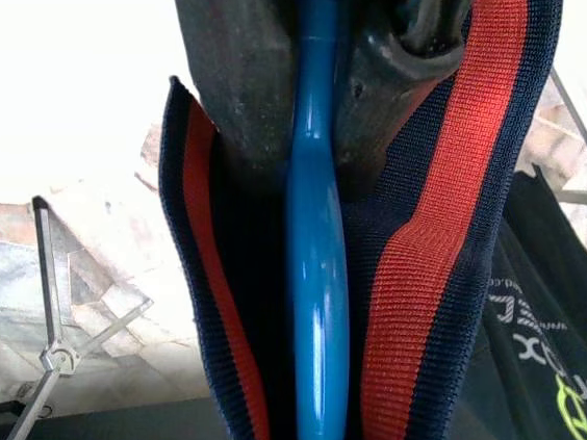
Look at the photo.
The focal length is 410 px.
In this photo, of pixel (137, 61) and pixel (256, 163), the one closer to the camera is pixel (256, 163).
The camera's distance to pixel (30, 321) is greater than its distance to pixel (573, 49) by four hundred seventy-three millimetres.
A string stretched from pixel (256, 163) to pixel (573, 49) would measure nine hundred eighty-six millimetres.
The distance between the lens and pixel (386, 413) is seventy-four millimetres.
